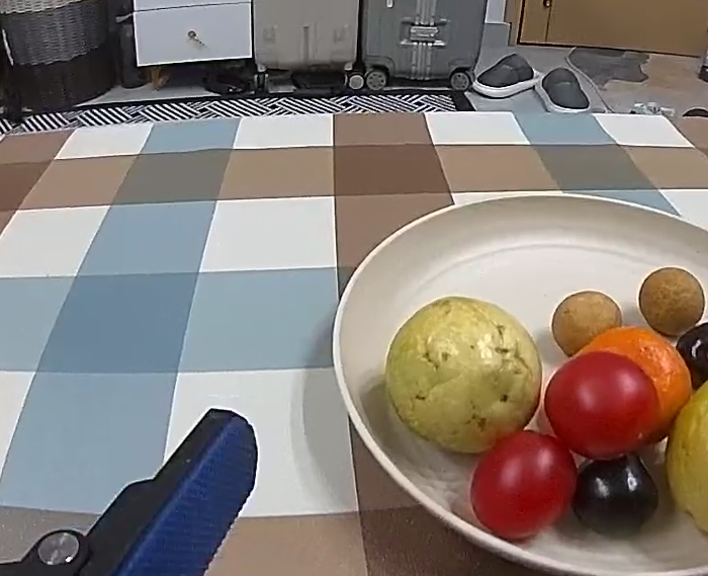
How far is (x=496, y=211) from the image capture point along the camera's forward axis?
0.279m

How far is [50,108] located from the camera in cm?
163.6

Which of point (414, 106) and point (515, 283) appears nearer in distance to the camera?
point (515, 283)

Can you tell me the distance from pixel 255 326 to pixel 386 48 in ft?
5.020

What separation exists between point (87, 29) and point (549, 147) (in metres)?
1.620

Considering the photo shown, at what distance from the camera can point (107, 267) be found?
0.290 metres

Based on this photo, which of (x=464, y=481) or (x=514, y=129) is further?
(x=514, y=129)

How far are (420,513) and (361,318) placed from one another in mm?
76

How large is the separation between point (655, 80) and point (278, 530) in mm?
2137

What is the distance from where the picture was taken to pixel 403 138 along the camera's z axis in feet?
1.307

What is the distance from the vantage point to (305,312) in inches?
10.44

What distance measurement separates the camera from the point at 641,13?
6.726 ft

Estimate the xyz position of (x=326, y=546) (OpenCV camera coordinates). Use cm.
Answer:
(-1.2, 7.8, 17.8)

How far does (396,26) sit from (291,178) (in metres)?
1.394

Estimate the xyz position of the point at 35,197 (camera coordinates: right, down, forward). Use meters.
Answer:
(-0.200, -0.049, 0.346)

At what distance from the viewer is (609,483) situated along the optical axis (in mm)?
161

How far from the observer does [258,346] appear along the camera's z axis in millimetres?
249

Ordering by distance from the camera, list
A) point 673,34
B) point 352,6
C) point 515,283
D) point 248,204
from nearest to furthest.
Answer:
point 515,283
point 248,204
point 352,6
point 673,34

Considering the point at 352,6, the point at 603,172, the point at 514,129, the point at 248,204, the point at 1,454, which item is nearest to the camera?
the point at 1,454

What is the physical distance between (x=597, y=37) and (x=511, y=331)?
233.6cm

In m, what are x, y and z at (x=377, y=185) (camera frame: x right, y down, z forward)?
(0.013, -0.058, 0.350)

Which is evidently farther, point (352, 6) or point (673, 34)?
point (673, 34)

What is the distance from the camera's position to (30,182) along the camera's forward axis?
0.360 m
